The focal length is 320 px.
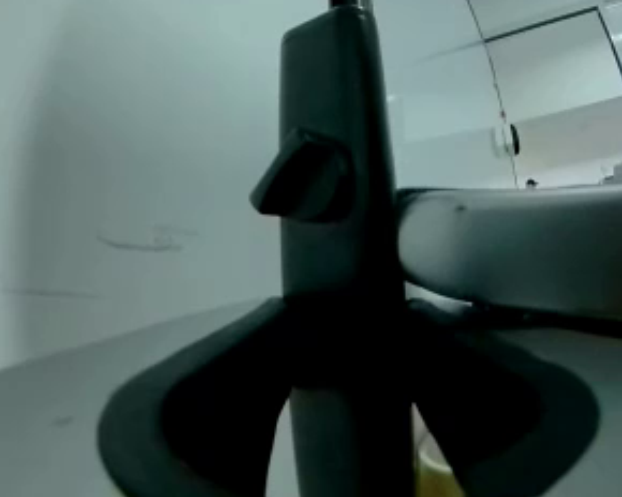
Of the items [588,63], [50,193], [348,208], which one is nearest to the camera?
[348,208]

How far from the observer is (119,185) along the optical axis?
0.367m

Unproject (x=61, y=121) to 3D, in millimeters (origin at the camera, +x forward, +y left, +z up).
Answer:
(308, 291, 123)

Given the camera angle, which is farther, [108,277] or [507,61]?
[507,61]

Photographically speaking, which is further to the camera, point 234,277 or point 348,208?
point 234,277

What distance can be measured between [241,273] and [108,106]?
0.954ft

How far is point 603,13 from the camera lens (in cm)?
107.4

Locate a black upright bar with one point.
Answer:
(337,153)

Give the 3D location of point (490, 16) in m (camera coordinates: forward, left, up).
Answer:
(1.534, -1.184, 1.464)

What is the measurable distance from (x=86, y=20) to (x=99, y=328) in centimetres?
37.4

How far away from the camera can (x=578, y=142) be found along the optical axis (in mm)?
1713

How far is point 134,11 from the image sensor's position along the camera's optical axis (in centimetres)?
34.6

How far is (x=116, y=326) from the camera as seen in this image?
369 mm

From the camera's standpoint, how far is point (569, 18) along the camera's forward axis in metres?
1.206

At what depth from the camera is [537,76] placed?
5.119 feet

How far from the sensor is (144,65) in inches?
14.64

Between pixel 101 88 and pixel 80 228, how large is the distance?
170mm

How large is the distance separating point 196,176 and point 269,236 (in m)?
0.151
